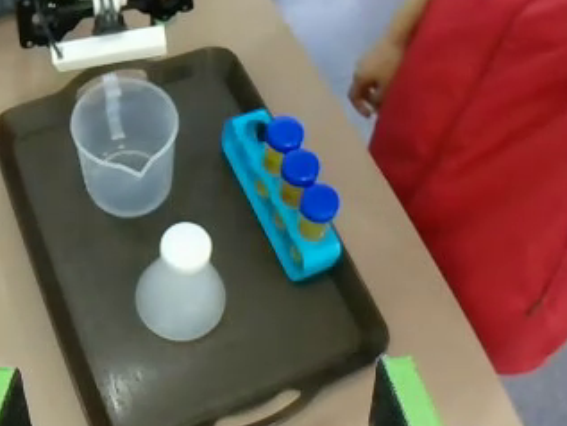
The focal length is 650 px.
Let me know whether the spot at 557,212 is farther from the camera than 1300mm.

no

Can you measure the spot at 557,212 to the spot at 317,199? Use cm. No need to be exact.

approx. 24cm

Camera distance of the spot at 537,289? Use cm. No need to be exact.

approx. 65cm

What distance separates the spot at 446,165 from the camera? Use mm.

approx. 683mm

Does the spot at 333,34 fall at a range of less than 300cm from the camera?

yes

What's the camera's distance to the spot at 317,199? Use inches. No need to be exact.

approx. 22in

